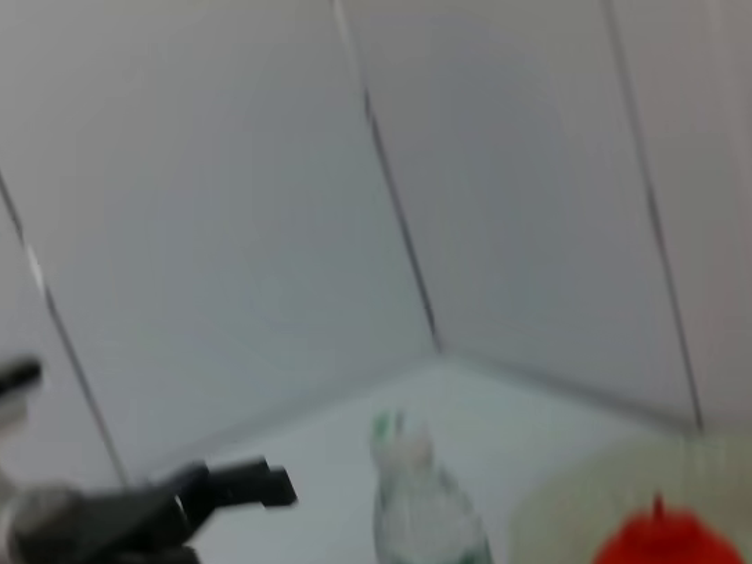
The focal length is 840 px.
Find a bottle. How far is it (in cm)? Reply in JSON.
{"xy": [432, 552], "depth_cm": 43.5}
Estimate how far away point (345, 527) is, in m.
0.73
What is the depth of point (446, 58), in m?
0.82
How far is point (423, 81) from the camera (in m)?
0.87
